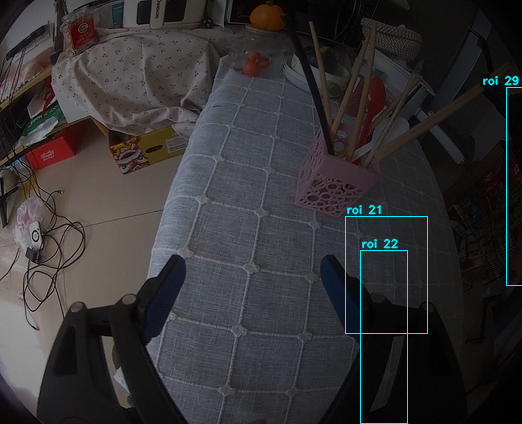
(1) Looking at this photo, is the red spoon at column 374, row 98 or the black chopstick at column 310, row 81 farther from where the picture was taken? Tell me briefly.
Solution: Looks like the red spoon.
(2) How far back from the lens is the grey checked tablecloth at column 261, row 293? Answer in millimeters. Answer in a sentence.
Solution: I'd say 196 mm.
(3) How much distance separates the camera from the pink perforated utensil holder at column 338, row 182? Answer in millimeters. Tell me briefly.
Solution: 206 mm or so.
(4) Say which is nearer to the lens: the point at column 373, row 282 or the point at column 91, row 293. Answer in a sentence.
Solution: Pretty sure it's the point at column 373, row 282.
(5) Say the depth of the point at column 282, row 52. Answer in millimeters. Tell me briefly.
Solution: Estimated at 396 mm.
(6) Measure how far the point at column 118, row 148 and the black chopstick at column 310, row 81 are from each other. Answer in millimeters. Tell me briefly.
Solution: roughly 574 mm
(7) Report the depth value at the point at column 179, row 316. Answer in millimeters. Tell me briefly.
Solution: Roughly 168 mm from the viewpoint.
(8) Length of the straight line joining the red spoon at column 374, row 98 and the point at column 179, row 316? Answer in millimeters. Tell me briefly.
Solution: 303 mm or so.
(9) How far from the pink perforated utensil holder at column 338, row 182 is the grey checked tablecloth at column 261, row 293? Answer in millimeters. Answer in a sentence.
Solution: I'd say 145 mm.
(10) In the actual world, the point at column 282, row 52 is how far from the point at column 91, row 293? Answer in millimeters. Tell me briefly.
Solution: Around 832 mm.
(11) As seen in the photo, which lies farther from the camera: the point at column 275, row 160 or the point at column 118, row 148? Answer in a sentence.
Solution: That's the point at column 118, row 148.
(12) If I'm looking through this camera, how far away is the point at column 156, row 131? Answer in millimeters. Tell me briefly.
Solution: Approximately 517 mm.
